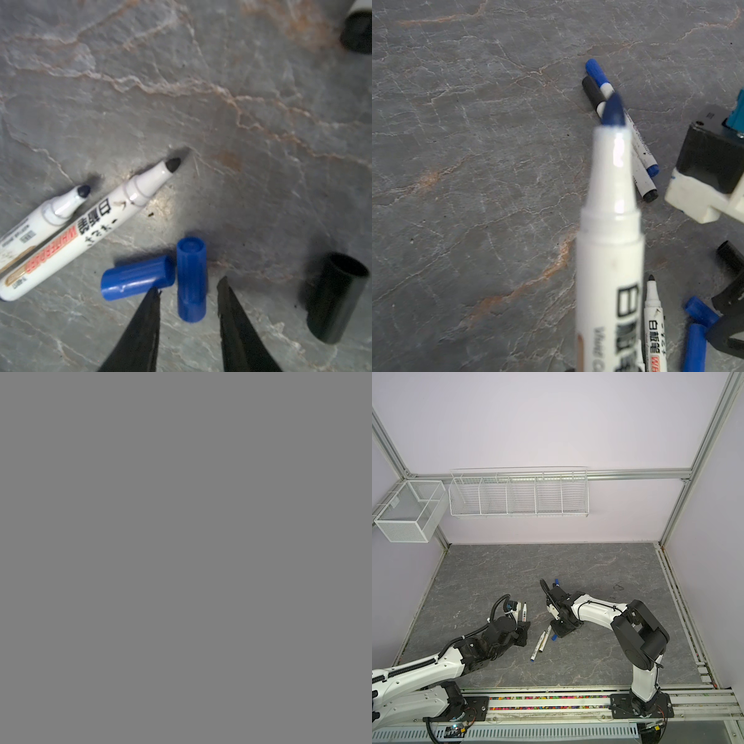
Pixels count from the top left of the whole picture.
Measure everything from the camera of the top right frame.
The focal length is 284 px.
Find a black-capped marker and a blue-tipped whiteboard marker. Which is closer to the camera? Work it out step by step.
Black-capped marker: at (590, 92), depth ≈ 28.1 cm
Blue-tipped whiteboard marker: at (608, 261), depth ≈ 5.2 cm
Comparison: 5.2 < 28.1
Closer to the camera: blue-tipped whiteboard marker
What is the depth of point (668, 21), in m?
0.390
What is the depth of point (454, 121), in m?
0.238
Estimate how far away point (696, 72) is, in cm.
35.7
